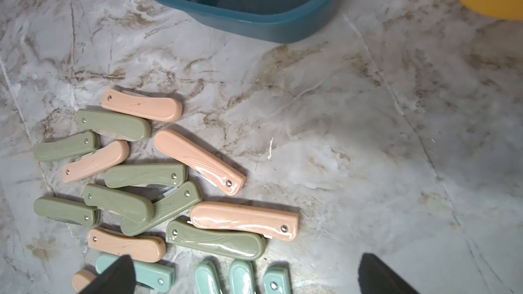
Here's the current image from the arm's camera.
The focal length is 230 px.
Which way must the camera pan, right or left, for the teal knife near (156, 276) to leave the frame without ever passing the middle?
right

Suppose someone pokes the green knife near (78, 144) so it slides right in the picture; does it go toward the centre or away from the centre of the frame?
toward the centre

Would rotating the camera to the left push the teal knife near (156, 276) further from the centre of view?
no

